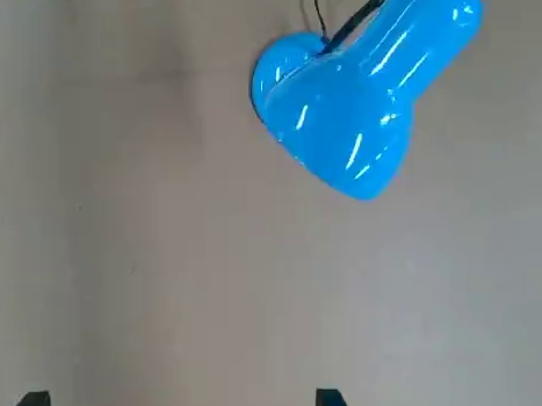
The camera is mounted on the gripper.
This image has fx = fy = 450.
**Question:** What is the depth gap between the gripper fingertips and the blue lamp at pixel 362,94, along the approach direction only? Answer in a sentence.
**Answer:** In the gripper's forward direction, the gap from the tips to the blue lamp at pixel 362,94 measures 125 mm.

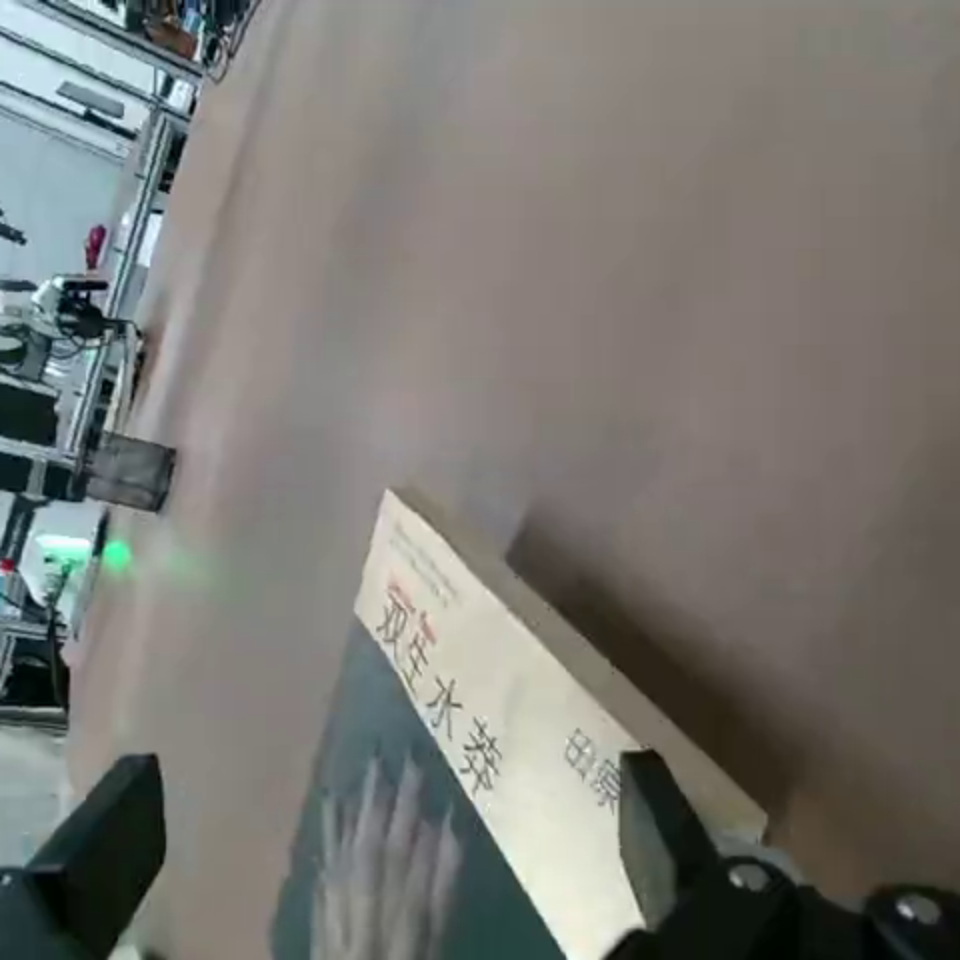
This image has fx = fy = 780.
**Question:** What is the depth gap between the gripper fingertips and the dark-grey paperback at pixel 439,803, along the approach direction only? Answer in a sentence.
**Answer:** In the gripper's forward direction, the gap from the tips to the dark-grey paperback at pixel 439,803 measures 77 mm.

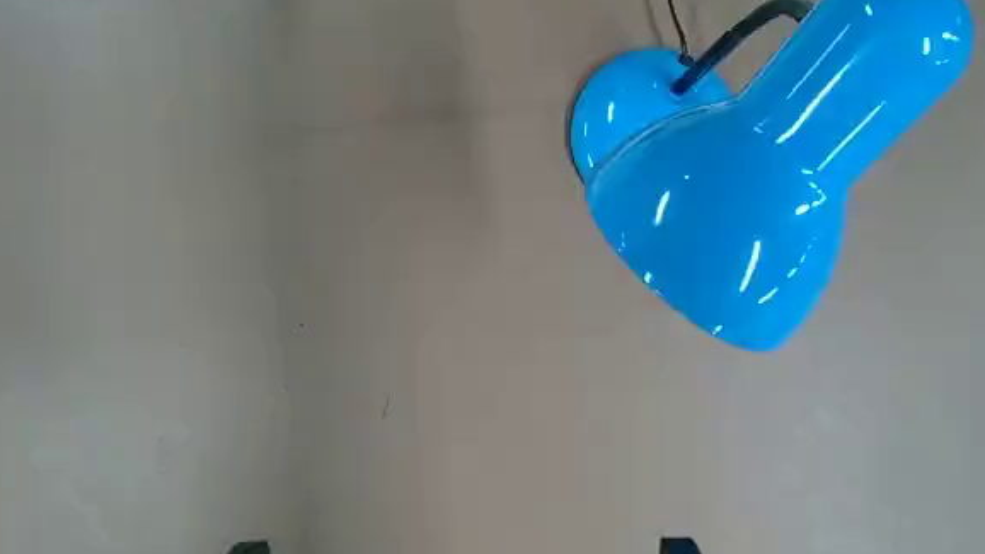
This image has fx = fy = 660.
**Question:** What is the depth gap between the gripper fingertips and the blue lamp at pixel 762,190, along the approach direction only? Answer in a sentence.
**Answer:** In the gripper's forward direction, the gap from the tips to the blue lamp at pixel 762,190 measures 83 mm.

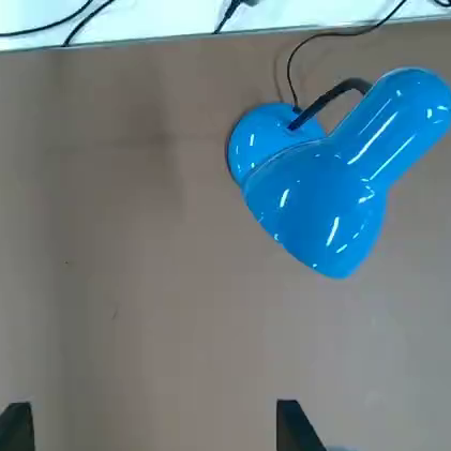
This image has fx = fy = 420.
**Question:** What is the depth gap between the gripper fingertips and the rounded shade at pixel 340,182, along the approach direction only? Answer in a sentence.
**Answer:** In the gripper's forward direction, the gap from the tips to the rounded shade at pixel 340,182 measures 117 mm.

